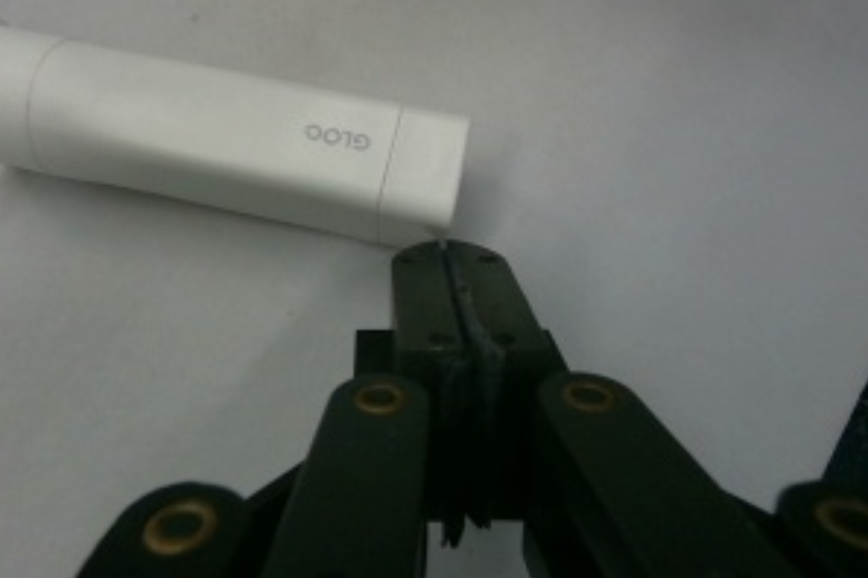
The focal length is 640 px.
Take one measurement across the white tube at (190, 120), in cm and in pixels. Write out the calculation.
True size ~ 2.3 cm
Edges: (174, 197), (201, 69)
Apparent size = sqrt((201 - 174)**2 + (197 - 69)**2) = 131 px
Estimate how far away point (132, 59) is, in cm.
10.6
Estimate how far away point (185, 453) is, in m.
0.11
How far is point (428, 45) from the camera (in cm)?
12.9
